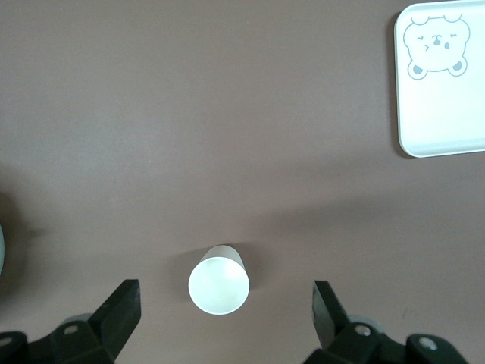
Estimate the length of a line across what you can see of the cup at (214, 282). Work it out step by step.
Real size ≈ 7.6 cm
Opposite edges: (189, 292), (245, 271)
Size in the image = sqrt((245 - 189)^2 + (292 - 271)^2) = 60 px
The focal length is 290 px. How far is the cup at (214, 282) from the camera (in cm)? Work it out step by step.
Depth = focal length * real size / size in the image = 290 * 7.6 / 60 = 36.7 cm
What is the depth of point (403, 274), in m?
0.472
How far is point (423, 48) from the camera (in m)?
0.435
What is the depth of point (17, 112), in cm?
41.3
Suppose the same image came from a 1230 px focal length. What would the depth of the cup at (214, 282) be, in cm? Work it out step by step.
Depth = focal length * real size / size in the image = 1230 * 7.6 / 60 = 155.8 cm
